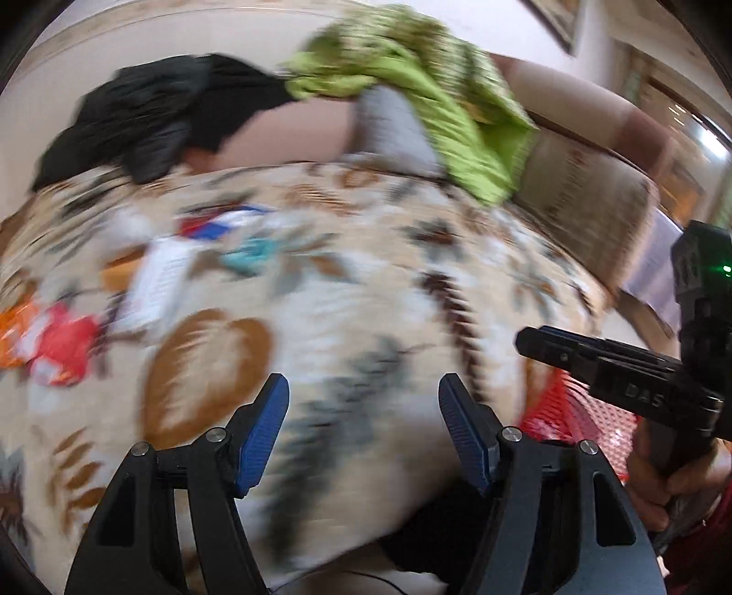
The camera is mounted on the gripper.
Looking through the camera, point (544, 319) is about 36.0 cm away.
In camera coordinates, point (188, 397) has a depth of 17.8 cm.
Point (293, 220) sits 40.1 cm from the camera.
